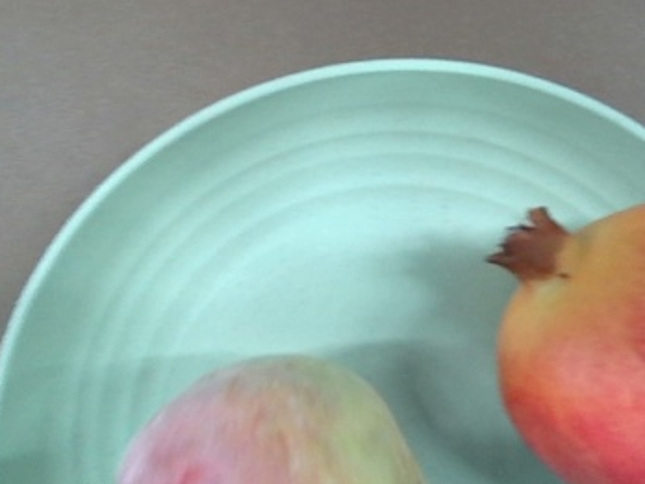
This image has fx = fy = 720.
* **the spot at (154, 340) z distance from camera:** 21 cm
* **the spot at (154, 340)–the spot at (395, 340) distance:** 7 cm
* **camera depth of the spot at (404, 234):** 21 cm
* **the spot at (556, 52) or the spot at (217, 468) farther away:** the spot at (556, 52)
